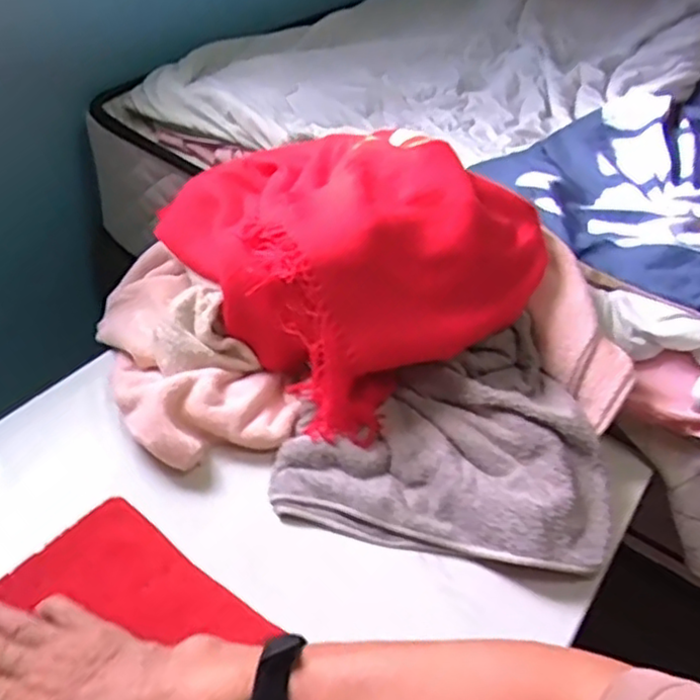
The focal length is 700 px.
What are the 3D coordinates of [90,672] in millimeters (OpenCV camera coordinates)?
(-147, 183, 393)

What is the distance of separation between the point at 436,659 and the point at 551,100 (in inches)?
35.43

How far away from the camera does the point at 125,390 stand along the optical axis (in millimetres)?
610

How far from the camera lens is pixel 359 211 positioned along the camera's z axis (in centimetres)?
59.5

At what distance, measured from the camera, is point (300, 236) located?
1.922ft

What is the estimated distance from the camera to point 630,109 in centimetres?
98.8

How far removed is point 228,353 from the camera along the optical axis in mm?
643

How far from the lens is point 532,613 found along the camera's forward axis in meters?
0.56

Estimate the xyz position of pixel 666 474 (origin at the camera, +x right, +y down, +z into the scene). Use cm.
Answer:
(29.2, 11.5, 66.7)

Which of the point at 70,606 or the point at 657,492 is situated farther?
the point at 657,492

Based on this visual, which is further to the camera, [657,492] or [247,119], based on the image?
[247,119]

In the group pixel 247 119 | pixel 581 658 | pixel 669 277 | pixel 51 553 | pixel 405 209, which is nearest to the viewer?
pixel 581 658

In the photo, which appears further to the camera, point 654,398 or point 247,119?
point 247,119

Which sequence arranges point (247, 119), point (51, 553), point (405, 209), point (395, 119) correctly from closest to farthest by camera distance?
point (51, 553), point (405, 209), point (247, 119), point (395, 119)

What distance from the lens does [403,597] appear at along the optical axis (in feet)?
1.86

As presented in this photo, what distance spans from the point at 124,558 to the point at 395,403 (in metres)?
0.26

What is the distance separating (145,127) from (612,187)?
0.57 metres

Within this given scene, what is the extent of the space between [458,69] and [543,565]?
785mm

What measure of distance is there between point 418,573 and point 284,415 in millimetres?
180

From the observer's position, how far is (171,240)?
67.3 centimetres

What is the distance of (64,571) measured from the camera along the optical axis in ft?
1.68

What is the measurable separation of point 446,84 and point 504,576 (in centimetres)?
73.5

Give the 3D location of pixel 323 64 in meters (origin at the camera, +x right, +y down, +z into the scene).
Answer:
(-0.039, -0.414, 1.007)
